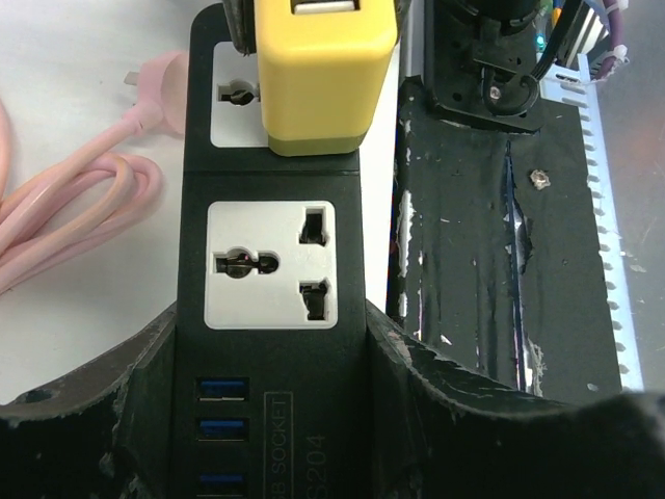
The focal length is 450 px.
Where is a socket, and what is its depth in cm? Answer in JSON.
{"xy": [271, 238], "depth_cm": 11.8}
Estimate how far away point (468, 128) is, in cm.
25.5
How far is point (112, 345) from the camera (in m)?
0.182
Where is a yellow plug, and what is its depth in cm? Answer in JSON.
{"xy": [323, 41], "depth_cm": 8.1}
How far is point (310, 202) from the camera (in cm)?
11.9
